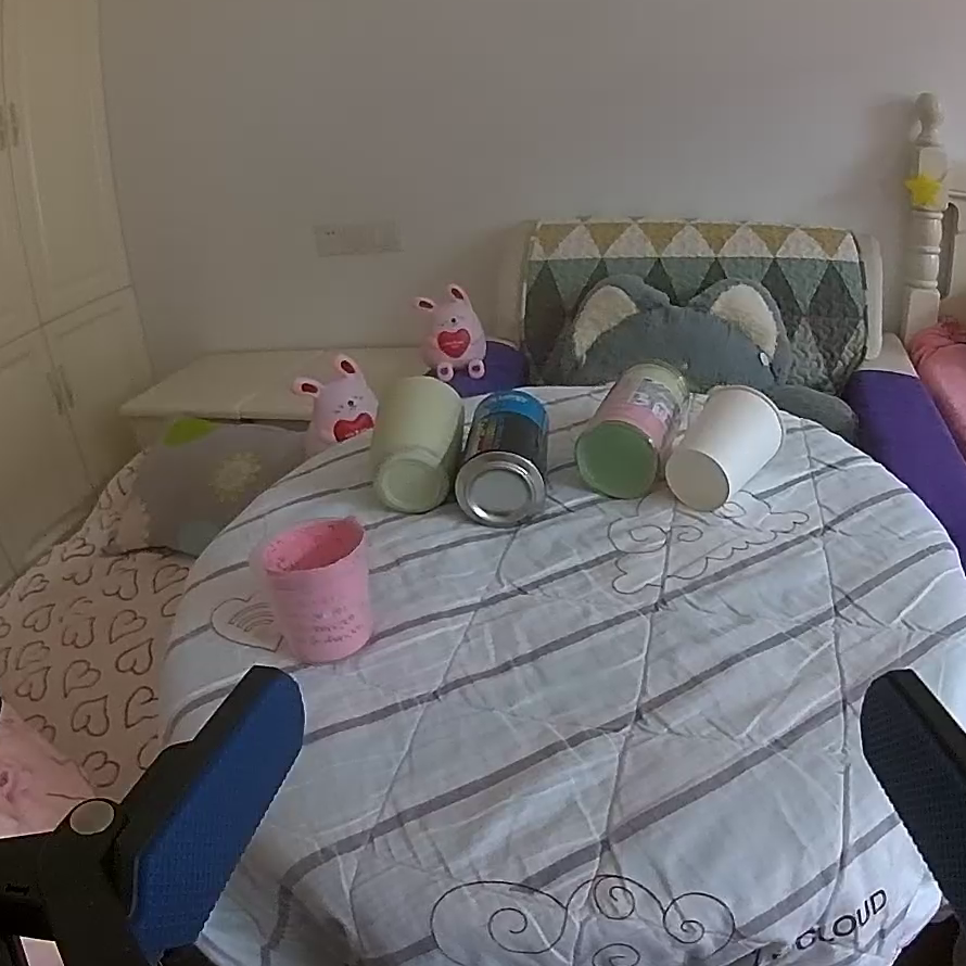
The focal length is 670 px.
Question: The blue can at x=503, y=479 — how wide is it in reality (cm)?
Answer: roughly 5.9 cm

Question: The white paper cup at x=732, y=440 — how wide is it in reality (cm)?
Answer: roughly 6.1 cm

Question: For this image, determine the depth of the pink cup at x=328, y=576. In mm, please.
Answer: roughly 342 mm

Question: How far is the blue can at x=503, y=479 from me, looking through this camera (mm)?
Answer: roughly 472 mm

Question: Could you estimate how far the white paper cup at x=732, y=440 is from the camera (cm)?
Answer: roughly 48.3 cm

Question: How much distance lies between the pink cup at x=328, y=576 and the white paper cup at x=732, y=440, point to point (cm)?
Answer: roughly 29.7 cm

